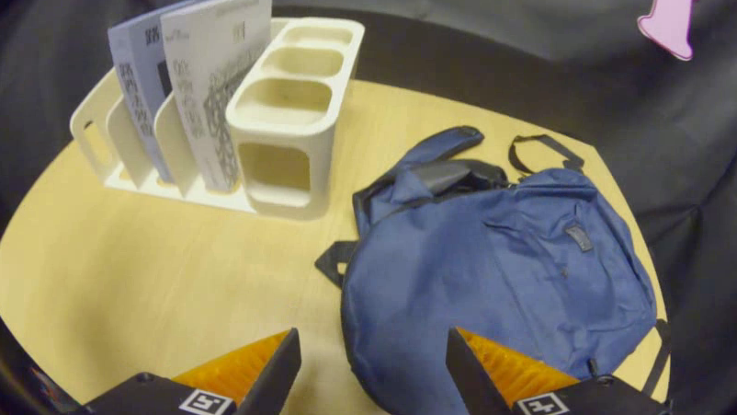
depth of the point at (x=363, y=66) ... 0.617 meters
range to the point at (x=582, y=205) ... 0.371 meters
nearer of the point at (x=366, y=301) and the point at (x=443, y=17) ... the point at (x=366, y=301)
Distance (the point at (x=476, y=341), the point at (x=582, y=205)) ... 0.371 meters
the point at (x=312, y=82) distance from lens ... 0.307 meters
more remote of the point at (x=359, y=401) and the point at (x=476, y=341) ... the point at (x=359, y=401)
